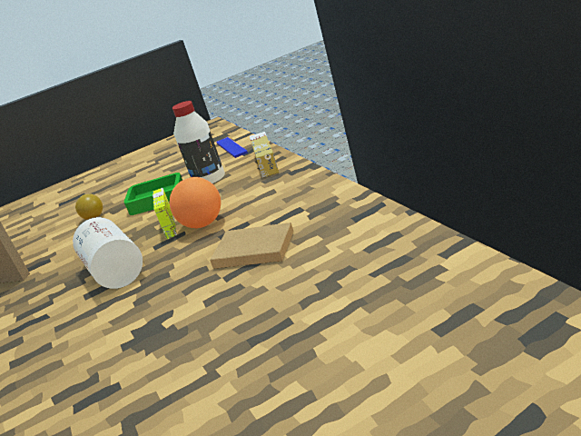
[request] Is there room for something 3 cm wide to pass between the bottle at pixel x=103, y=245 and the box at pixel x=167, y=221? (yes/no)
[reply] Yes.
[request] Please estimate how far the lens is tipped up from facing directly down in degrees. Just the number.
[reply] 63
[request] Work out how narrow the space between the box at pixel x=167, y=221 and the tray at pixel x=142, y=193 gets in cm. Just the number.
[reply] 5
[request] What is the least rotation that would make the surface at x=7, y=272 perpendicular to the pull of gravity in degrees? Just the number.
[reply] 90
